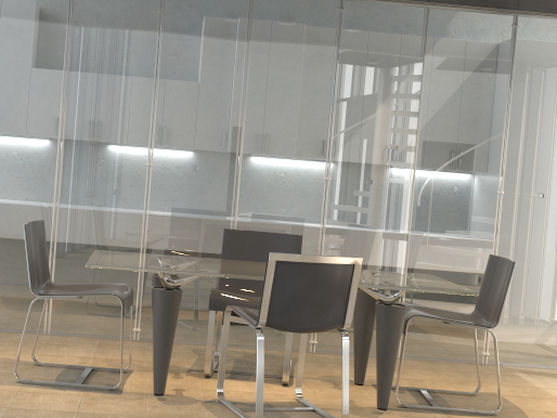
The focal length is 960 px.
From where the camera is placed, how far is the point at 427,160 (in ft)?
24.3

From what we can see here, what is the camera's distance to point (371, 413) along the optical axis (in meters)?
5.58

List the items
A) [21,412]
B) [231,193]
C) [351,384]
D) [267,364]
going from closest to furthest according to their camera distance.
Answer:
[21,412], [351,384], [267,364], [231,193]

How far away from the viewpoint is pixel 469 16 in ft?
24.2

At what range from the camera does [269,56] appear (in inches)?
283

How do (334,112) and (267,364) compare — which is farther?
(334,112)

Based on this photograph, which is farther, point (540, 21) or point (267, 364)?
point (540, 21)

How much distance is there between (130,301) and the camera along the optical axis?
591cm

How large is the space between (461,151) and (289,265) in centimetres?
284

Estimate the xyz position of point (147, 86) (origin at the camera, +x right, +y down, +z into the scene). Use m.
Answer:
(-0.96, -0.91, 7.04)

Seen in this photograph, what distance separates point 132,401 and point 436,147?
3270 millimetres

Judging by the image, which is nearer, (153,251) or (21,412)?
(21,412)

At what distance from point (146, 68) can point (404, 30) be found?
6.44 feet

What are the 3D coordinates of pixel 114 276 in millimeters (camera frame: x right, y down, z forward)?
(-1222, 504, 7089)

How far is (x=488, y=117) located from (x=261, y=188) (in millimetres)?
1803

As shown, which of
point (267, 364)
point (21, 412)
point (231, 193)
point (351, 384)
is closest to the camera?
point (21, 412)

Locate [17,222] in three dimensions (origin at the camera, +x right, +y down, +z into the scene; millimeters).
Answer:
(-1926, 100, 6993)

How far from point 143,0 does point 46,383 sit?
299 cm

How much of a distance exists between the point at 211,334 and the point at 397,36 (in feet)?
9.08

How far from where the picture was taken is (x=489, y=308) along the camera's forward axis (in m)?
6.10

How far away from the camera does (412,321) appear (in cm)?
744

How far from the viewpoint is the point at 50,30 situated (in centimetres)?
697

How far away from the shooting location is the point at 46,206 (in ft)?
23.1
